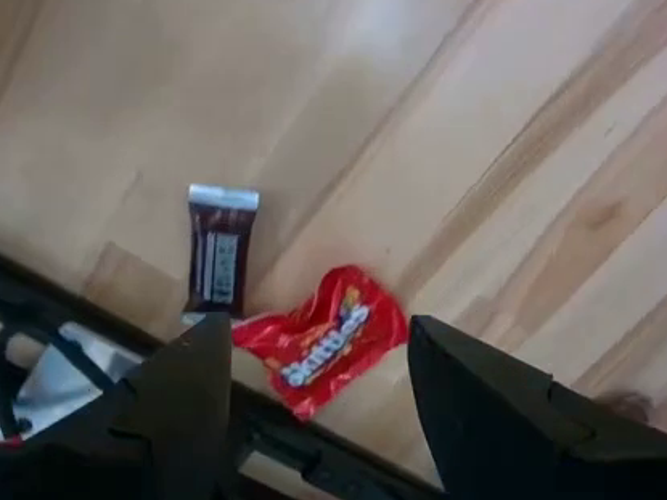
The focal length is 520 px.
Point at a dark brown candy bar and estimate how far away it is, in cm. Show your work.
Pixel: (222, 208)
Edge pixels: (192, 253), (246, 254)
Span in the image = sqrt((246 - 192)^2 + (254 - 253)^2) = 54 px
Real span ≈ 2.5 cm
Depth = focal length * real span / span in the image = 520 * 2.5 / 54 = 24.1 cm
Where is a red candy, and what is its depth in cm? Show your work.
Pixel: (319, 344)
Edge pixels: (270, 374), (380, 287)
Span in the image = sqrt((380 - 270)^2 + (374 - 287)^2) = 140 px
Real span ≈ 7.0 cm
Depth = focal length * real span / span in the image = 520 * 7.0 / 140 = 26.0 cm
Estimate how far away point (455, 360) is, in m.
0.084
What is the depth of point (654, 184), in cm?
25.1
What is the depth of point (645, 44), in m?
0.225
